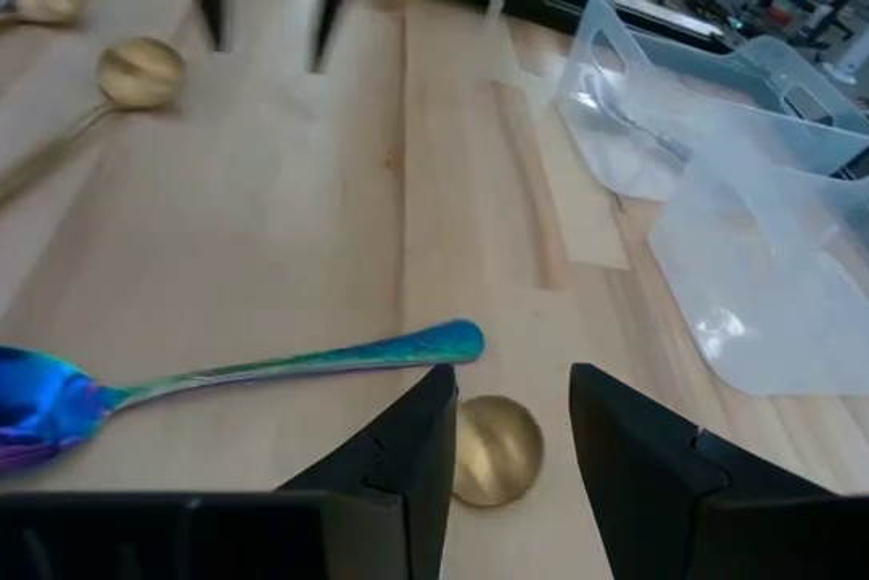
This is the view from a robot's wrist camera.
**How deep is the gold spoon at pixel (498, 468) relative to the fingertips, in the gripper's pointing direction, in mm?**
Approximately 58 mm

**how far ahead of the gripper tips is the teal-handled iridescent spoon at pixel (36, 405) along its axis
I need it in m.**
Approximately 0.031 m

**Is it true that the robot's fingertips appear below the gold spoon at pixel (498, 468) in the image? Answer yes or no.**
No

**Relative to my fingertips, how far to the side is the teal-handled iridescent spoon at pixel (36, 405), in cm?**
13.5 cm to the left

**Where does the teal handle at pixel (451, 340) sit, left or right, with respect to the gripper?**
Left

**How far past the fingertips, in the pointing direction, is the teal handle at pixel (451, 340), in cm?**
Approximately 11.1 cm

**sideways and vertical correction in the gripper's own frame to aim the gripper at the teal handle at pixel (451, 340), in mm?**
20 mm to the left, then 44 mm down

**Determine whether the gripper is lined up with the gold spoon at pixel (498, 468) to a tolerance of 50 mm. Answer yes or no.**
No

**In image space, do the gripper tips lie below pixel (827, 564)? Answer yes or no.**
No

